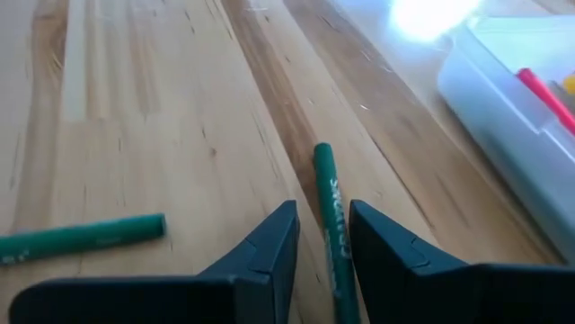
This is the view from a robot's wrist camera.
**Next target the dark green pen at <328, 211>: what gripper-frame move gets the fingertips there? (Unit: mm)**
Right 3 millimeters; up 1 millimeter; back 0 millimeters

